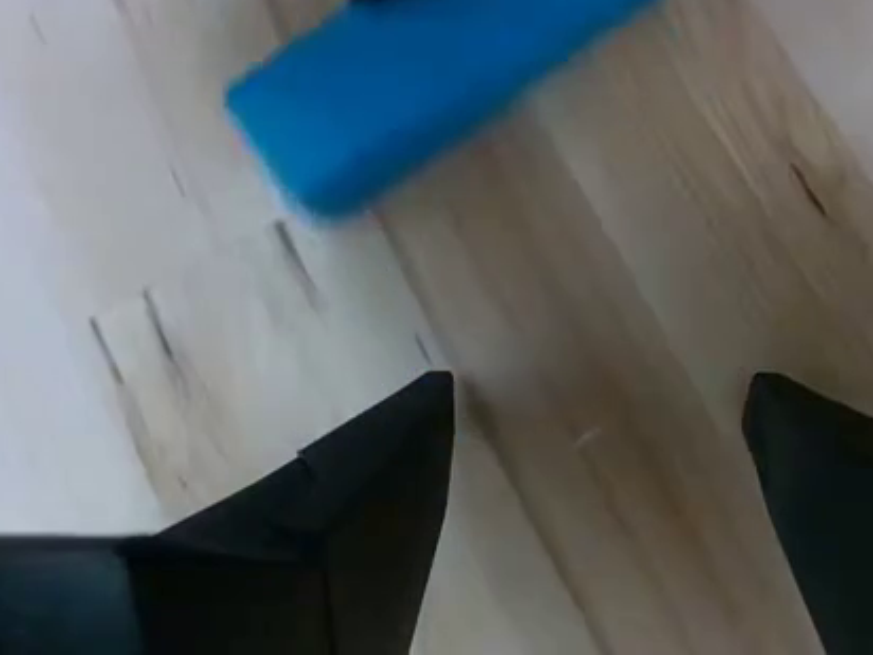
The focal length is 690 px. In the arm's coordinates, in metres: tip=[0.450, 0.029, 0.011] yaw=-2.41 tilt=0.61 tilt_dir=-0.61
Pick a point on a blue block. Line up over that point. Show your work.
Blue block: at (376, 92)
Spot straight below the gripper: (605, 401)
Offset right in the image ≈ -0.034 m
Offset up in the image ≈ 0.048 m
Image right, in the arm's axes = (cos(yaw), sin(yaw)) = (cos(-2.41), sin(-2.41)) = (-0.744, -0.668)
Image up, in the arm's axes = (-sin(yaw), cos(yaw)) = (0.668, -0.744)
Move = offset right * image right + offset up * image up = -0.034 * (-0.744, -0.668) + 0.048 * (0.668, -0.744) = (0.057, -0.013) m
New position = tip + move = (0.450, 0.029) + (0.057, -0.013) = (0.507, 0.016) m
Length of the move = sqrt(0.057^2 + (-0.013)^2) = 0.058 m
Lined up to begin with (within 0.02 m)? 0.058 >= 0.02, so no
